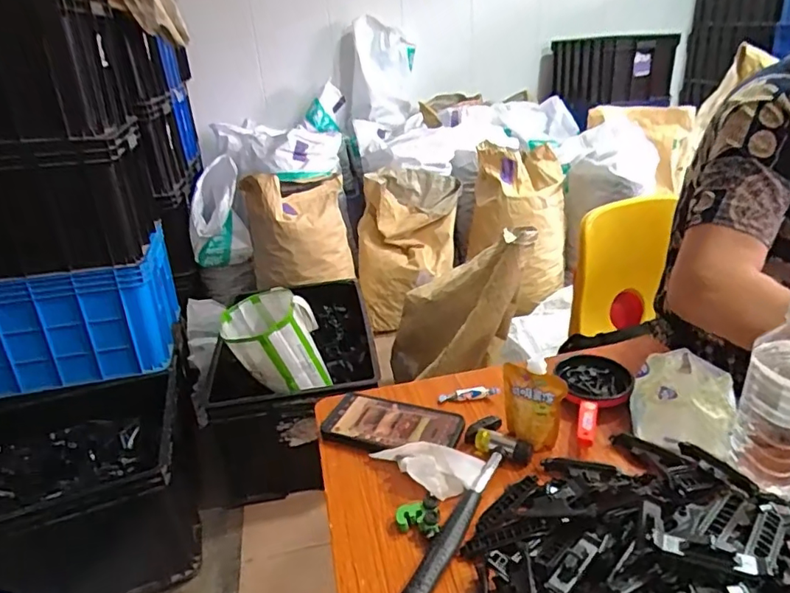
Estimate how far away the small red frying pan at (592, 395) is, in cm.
64.5
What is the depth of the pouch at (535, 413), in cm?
60.4
